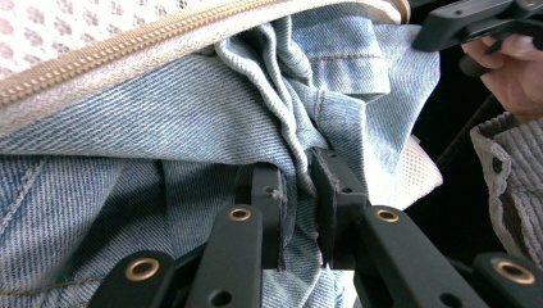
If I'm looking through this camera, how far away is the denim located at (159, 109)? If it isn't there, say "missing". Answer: 7.9 cm.
